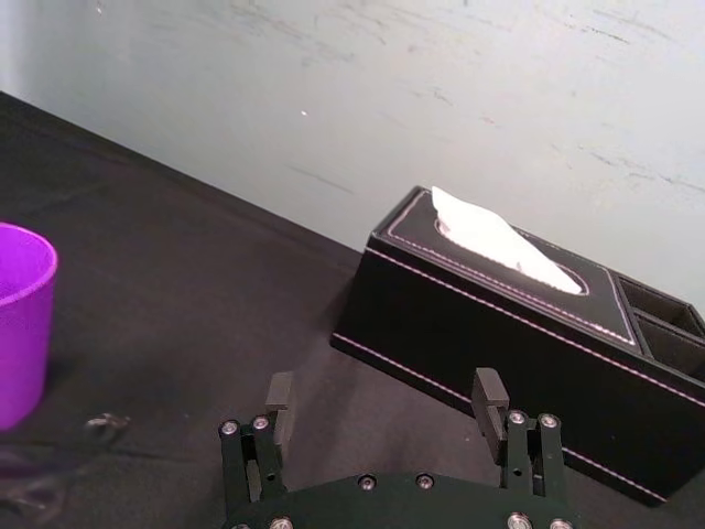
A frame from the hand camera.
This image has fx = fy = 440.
what's the real distance the spot at pixel (106, 118) to the spot at pixel (501, 15)
=> 70.0 centimeters.
What distance separates the purple cup from the camera? Write not visible for anything that's not in the picture.
=> 16.8 centimeters.
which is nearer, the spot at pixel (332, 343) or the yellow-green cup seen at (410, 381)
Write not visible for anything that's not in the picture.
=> not visible
